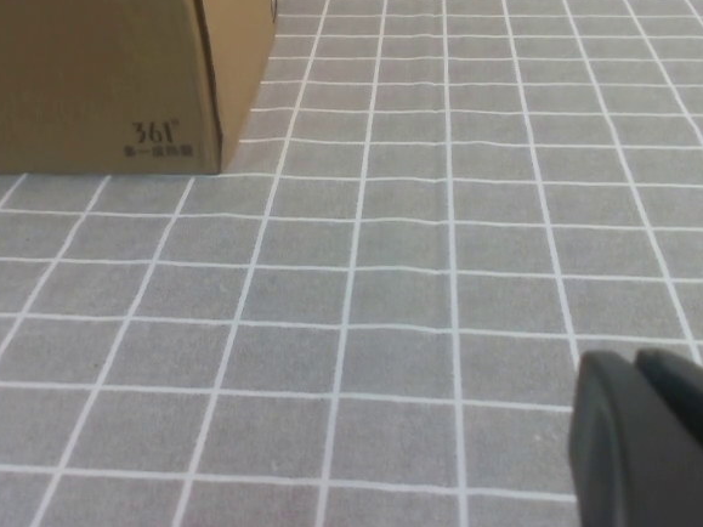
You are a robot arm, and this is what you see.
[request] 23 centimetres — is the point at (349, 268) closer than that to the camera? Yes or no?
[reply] No
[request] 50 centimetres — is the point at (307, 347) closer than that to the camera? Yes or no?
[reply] Yes
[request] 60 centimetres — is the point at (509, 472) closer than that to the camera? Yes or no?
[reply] Yes
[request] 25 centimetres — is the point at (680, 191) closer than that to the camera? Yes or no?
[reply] No
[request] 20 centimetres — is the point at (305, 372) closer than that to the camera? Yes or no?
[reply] No
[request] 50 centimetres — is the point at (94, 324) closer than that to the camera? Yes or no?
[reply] Yes
